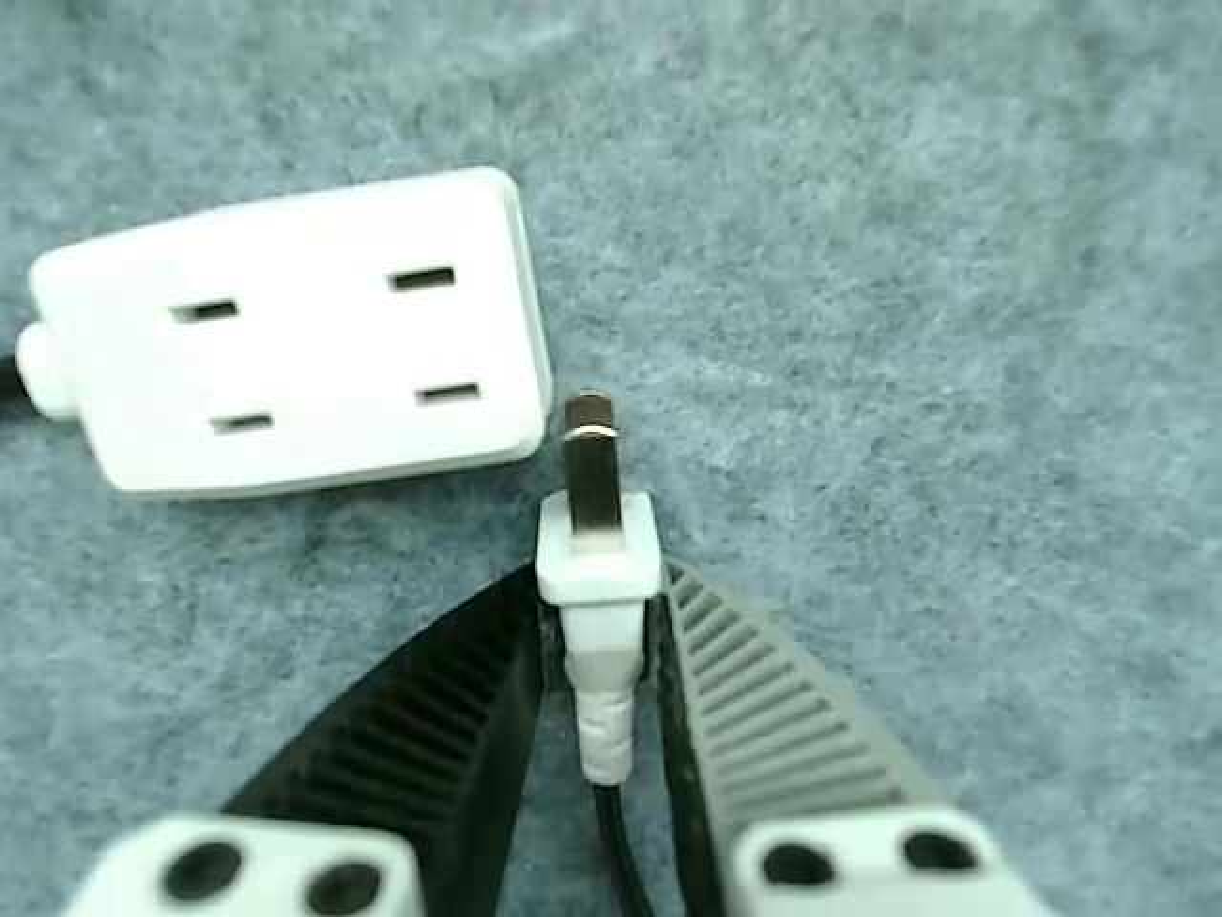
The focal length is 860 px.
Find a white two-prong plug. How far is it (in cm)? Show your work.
Pixel: (600, 553)
Edges: (539, 590), (659, 590)
Size in pixels = 659 - 539 = 120 px
Actual size: about 1.6 cm
Depth = focal length * actual size / size in pixels = 860 * 1.6 / 120 = 11.5 cm
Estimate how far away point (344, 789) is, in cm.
8.5
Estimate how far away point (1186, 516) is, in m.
0.14
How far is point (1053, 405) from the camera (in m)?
0.13
